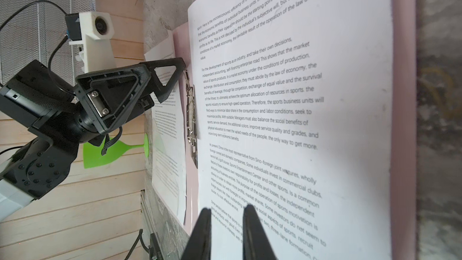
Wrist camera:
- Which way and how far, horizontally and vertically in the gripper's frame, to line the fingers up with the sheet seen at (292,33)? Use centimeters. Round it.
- Move the gripper 5 centimeters right and 7 centimeters up.
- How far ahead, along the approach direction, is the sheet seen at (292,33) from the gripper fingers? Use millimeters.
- 73 millimeters along the approach axis.
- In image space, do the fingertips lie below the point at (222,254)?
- No.
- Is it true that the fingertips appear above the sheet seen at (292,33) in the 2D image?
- No.
